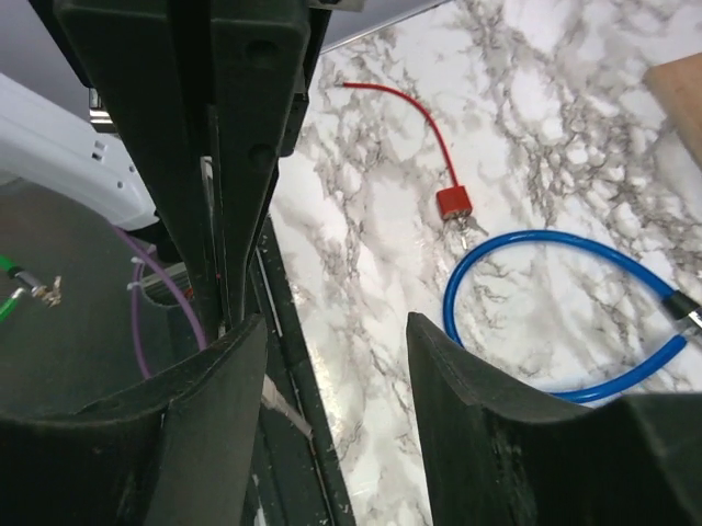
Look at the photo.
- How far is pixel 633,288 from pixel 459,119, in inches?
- 10.7in
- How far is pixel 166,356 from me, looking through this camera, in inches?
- 19.7in
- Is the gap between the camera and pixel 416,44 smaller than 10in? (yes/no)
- no
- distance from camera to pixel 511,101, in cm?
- 52.5cm
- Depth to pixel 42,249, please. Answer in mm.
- 588mm
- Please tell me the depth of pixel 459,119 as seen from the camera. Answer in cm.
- 53.1cm
